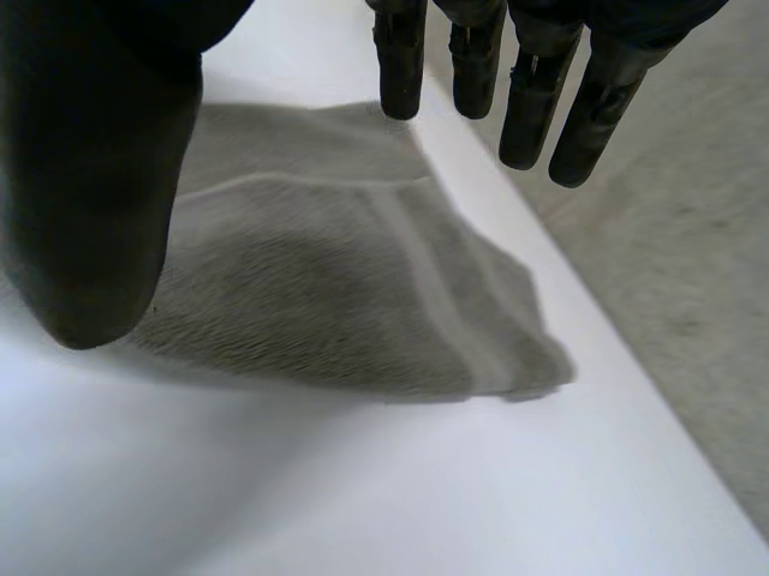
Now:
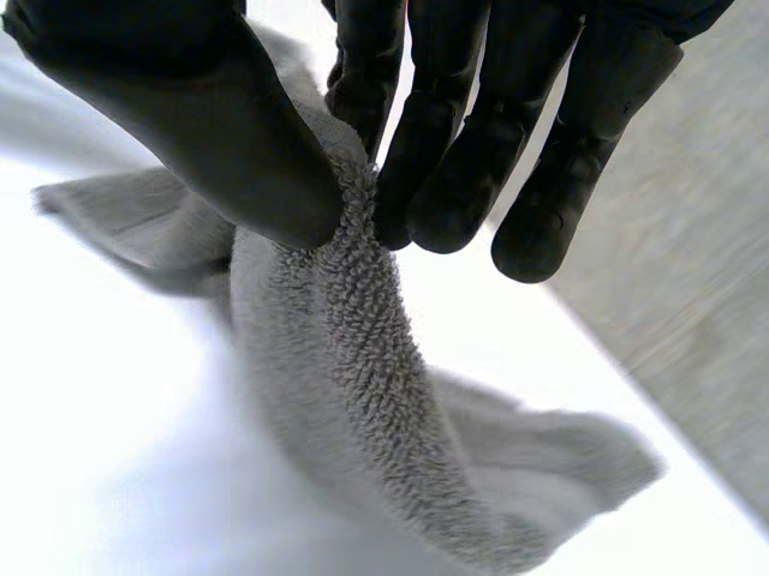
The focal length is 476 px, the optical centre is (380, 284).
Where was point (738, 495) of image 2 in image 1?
[618, 328]
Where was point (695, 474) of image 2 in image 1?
[585, 309]
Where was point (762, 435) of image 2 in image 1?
[646, 277]
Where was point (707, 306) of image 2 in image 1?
[622, 163]
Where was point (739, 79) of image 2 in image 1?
out of view
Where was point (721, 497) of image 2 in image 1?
[603, 328]
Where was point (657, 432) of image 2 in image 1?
[560, 274]
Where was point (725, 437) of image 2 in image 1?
[616, 281]
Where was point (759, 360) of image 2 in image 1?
[656, 212]
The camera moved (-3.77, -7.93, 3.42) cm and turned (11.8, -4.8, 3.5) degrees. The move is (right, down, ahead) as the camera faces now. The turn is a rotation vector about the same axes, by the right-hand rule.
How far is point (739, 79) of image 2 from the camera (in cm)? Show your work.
Match in image 1: out of view, so can't triangulate
Depth ≈ 55.7 cm
